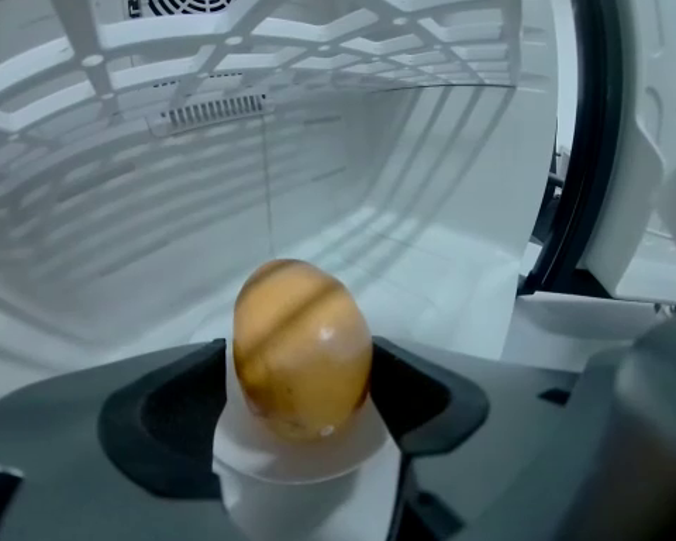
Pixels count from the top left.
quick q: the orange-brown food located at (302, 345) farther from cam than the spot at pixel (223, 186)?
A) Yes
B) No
B
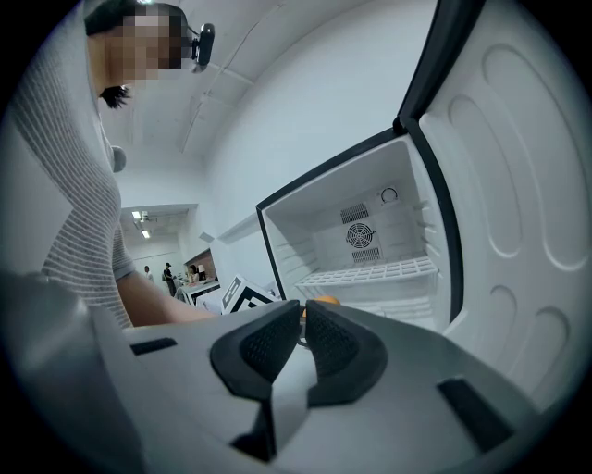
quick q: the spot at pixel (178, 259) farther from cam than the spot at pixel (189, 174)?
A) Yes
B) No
A
